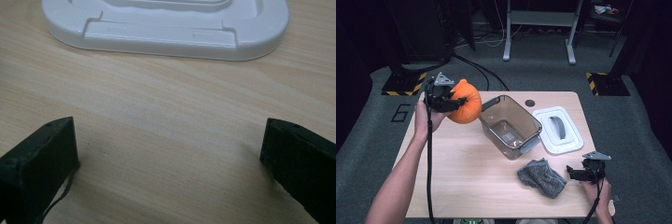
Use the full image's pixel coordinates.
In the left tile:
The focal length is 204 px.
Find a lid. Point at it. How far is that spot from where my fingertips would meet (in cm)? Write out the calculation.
Where the fingertips would meet: pixel (167, 123), depth: about 11.2 cm
Lid: pixel (168, 32), depth: about 12.8 cm
Ahead = object depth - fingertip depth = 12.8 - 11.2 = 1.6 cm
Right of the fingertips: about 0.2 cm
Down from the fingertips: about -5.7 cm
Distance = sqrt(ahead^2 + right^2 + down^2) = sqrt(1.6^2 + 0.2^2 + (-5.7)^2) = 5.9 cm
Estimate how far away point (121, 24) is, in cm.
13.1
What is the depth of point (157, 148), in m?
0.101
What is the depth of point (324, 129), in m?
0.107
